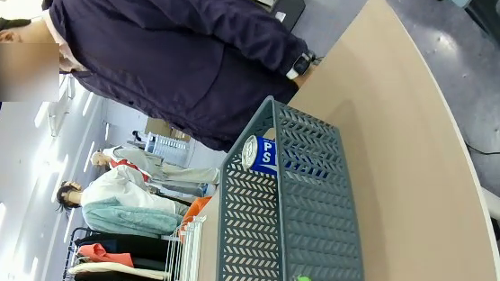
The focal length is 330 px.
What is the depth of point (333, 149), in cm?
46.4
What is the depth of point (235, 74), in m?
0.691
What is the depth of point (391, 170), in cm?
36.9
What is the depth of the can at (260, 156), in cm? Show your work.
True size ≈ 5.7 cm
Edge pixels: (257, 171), (265, 139)
Apparent size = √((265 - 257)² + (171 - 139)²) = 33 px
Depth = focal length × true size / apparent size = 330 × 5.7 / 33 = 57.0 cm
